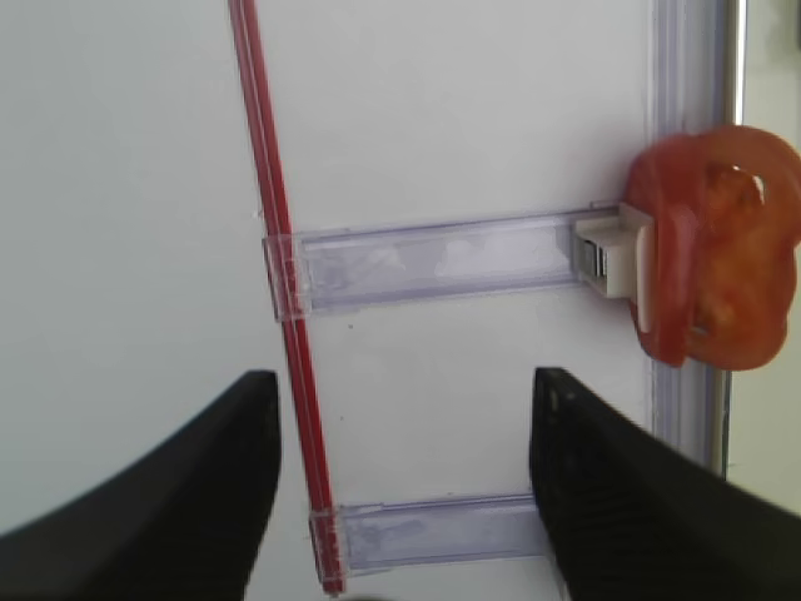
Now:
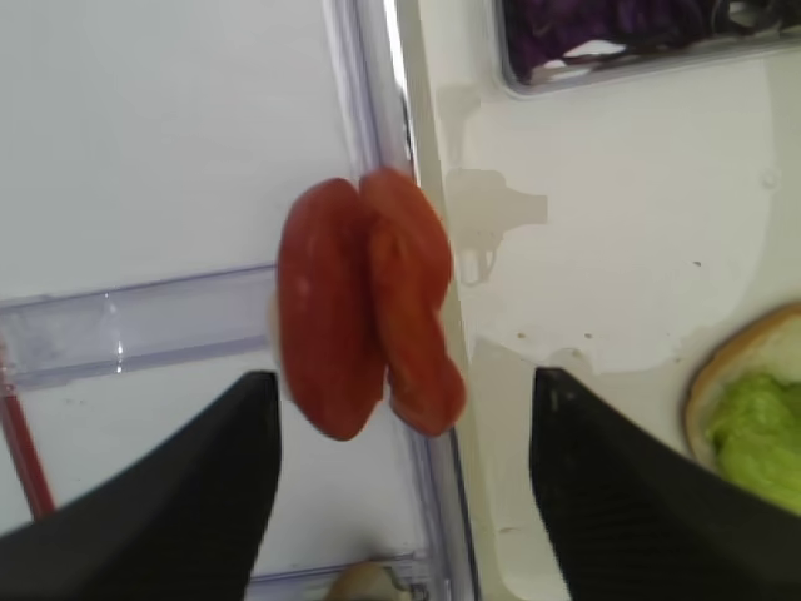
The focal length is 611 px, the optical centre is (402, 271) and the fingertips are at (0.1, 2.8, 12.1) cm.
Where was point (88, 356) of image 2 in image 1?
[377, 287]
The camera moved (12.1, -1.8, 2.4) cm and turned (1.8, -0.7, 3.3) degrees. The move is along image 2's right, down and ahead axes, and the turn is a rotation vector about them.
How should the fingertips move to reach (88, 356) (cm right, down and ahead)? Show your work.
Same point in image 1: (377, 287)
Lens distortion: small
With the camera's turn undone = (377, 287) rotated by (-1.8, 0.7, -3.3) degrees = (386, 307)
Disparity in x = 386 − 88 = 298 px
Pixels from centre = 386 − 402 = -16 px
Depth = (focal length × move right − pixels from centre × move ahead) / disparity = (611 × 12.1 − (-16) × 2.4) / 298 = (7393.1 − (-38.4)) / 298 = 7431.5 / 298 = 24.9 cm
Right of the camera ≈ -12.6 cm
Down from the camera ≈ 3.4 cm
Offset = (right, down, depth) − fingertips = (-12.6, 3.4, 24.9) − (0.1, 2.8, 12.1) = (-12.7, 0.6, 12.8) cm
Between the fingers? no
